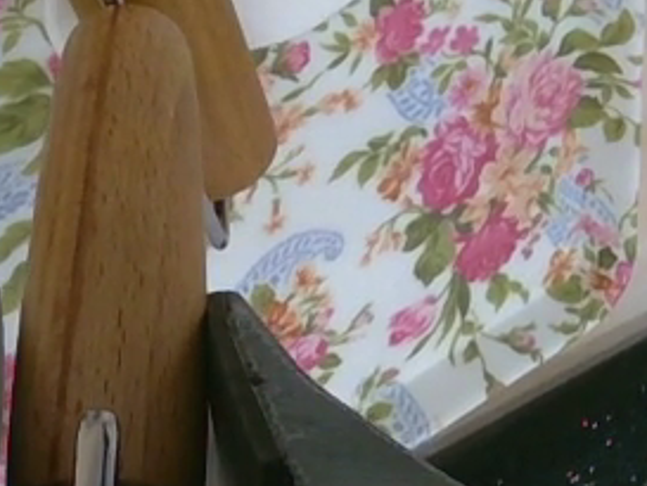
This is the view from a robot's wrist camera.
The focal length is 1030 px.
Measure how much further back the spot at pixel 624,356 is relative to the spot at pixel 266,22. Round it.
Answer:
18 cm
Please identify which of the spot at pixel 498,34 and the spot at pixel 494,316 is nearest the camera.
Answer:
the spot at pixel 498,34
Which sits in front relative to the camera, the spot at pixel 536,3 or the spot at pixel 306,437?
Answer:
the spot at pixel 306,437
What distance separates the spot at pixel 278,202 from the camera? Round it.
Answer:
28 cm
